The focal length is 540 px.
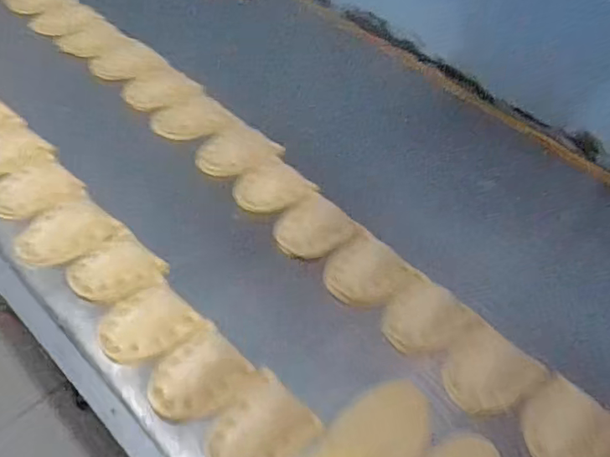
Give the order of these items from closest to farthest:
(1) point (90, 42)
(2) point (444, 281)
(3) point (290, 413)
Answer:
(3) point (290, 413), (1) point (90, 42), (2) point (444, 281)

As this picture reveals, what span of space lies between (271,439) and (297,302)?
7.00 inches

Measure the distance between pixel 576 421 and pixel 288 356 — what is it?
1.069 ft

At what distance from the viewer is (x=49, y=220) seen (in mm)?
723

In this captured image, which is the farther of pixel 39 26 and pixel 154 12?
pixel 154 12

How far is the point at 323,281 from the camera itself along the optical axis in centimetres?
70.9

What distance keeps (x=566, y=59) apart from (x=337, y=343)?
0.61 metres

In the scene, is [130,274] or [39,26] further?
[39,26]

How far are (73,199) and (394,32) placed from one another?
70.5cm

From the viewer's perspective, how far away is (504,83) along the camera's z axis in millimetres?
970

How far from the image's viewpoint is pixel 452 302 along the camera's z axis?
682 mm

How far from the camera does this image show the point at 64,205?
0.74 meters

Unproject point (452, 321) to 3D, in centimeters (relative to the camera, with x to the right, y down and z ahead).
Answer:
(18.1, 11.5, 66.6)

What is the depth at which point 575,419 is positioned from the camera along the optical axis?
586 mm

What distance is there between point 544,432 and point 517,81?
615mm

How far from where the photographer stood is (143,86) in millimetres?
917

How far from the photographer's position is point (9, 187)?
2.499 feet

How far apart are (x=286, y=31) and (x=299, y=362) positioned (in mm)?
824

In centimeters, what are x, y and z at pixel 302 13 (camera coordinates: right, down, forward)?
(-0.5, -47.6, 120.4)

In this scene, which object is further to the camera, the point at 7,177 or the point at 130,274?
the point at 7,177

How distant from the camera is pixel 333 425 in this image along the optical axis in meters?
0.57

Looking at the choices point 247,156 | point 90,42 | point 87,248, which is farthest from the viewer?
point 90,42

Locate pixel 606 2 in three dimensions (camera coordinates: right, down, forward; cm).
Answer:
(45.0, -33.7, 80.6)
